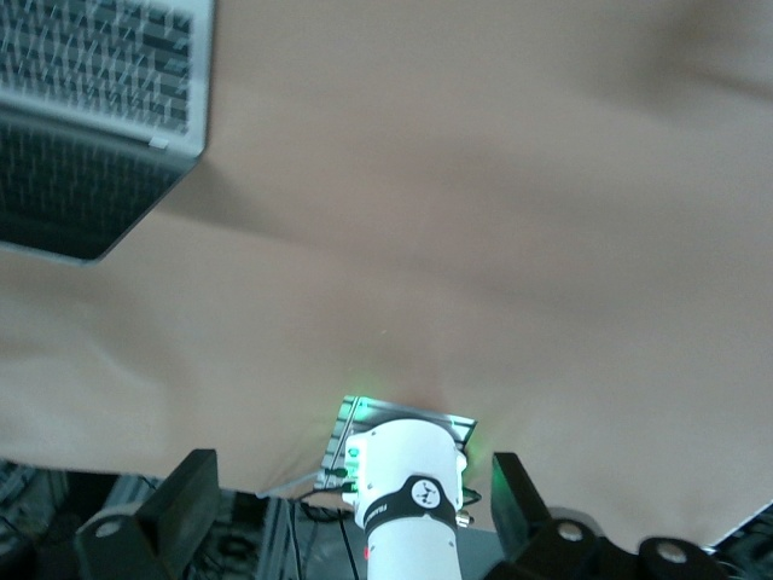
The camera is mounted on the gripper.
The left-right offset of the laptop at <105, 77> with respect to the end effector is 0.237 m to the left.
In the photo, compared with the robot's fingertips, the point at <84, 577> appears lower.
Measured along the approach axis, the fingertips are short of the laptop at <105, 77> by 0.274 m.
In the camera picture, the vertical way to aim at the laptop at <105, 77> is up.
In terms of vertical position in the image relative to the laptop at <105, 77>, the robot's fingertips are further down.
